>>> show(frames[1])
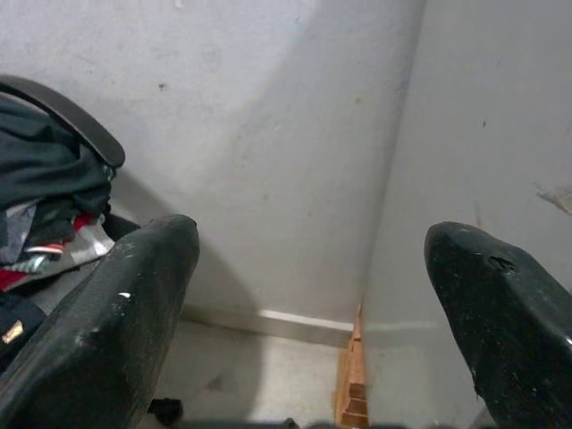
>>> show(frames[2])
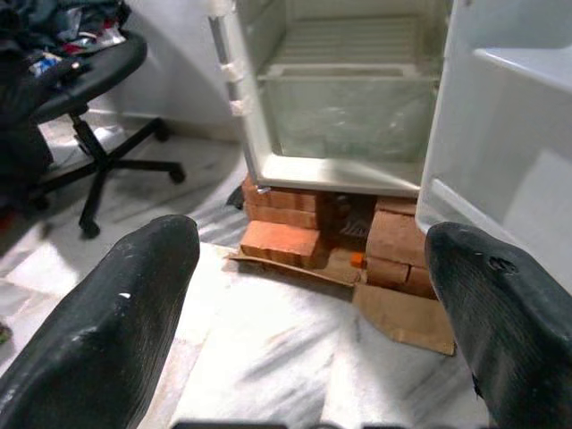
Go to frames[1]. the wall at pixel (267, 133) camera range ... 648 mm.
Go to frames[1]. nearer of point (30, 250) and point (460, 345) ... Point (460, 345).
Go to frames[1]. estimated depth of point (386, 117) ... 593 mm.
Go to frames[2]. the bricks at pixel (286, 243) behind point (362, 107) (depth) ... 172 mm.
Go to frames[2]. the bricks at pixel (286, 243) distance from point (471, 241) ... 904 mm.
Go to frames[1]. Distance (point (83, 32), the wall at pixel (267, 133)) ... 341 mm.
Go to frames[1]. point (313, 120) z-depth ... 620 mm.
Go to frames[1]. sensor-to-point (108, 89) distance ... 642 mm.
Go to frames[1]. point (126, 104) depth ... 654 mm.
